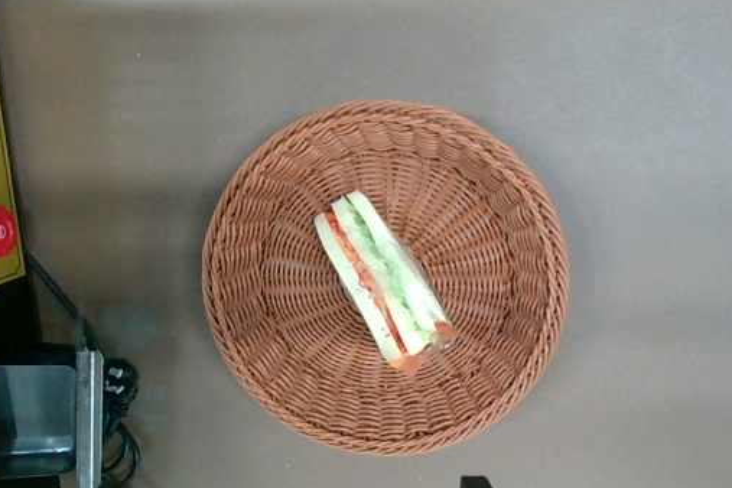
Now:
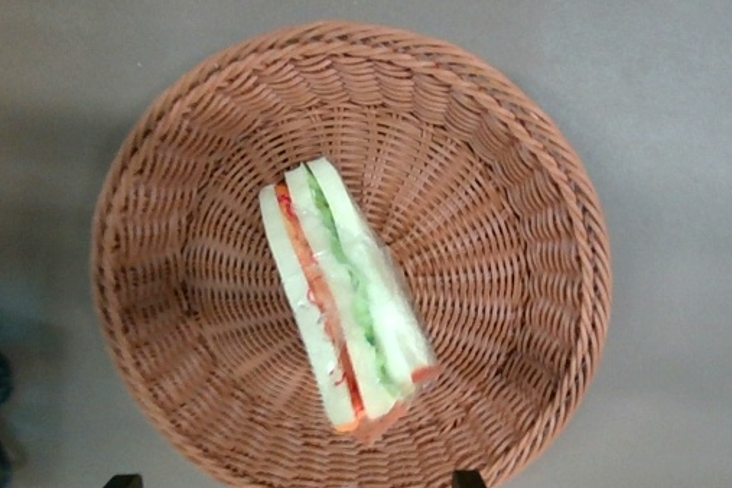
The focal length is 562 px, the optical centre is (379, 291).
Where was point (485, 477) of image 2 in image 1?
[497, 405]
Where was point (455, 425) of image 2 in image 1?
[472, 374]
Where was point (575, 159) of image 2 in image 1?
[528, 171]
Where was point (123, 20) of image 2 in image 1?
[206, 112]
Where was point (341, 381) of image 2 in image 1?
[389, 334]
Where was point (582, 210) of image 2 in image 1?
[538, 204]
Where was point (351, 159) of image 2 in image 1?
[375, 189]
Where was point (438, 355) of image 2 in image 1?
[453, 322]
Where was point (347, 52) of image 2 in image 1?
[367, 119]
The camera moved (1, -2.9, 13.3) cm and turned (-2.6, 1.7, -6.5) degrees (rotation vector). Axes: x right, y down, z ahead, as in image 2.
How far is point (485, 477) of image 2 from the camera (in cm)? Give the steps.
Same point in image 1: (497, 405)
Lens distortion: small
Corrected for the turn = (497, 405) rotated by (2.6, -1.7, 6.5) degrees = (467, 390)
Shift in y = 390 − 477 = -87 px
Pixels from centre = 390 − 291 = 99 px
Depth = (focal length × move down − pixels from centre × move ahead) / shift = (562 × (-2.9) − 99 × 13.3) / (-87) = (-1629.8 − 1316.7) / (-87) = -2946.5 / (-87) = 33.9 cm
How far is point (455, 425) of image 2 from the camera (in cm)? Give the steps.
Same point in image 1: (472, 374)
Lens distortion: small
Corrected for the turn = (472, 374) rotated by (2.6, -1.7, 6.5) degrees = (446, 357)
Shift in y = 357 − 425 = -68 px
Pixels from centre = 357 − 291 = 66 px
Depth = (focal length × move down − pixels from centre × move ahead) / shift = (562 × (-2.9) − 66 × 13.3) / (-68) = (-1629.8 − 877.8) / (-68) = -2507.6 / (-68) = 36.9 cm
